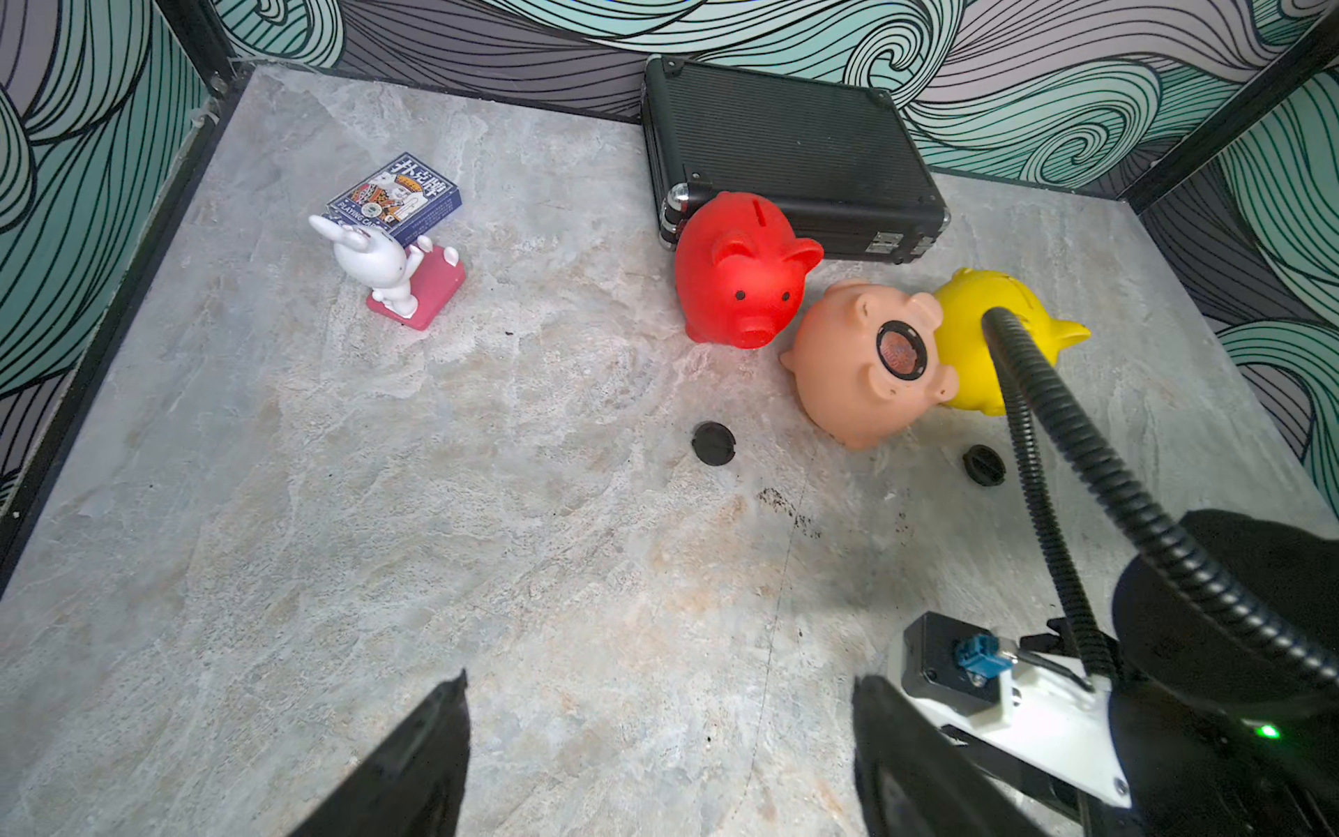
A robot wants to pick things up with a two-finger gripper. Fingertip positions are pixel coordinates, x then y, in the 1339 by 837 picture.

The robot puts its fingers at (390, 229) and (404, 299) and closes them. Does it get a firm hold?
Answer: Yes

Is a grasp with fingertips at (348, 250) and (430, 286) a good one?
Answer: No

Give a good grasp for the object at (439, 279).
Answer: [[362, 298], [405, 242]]

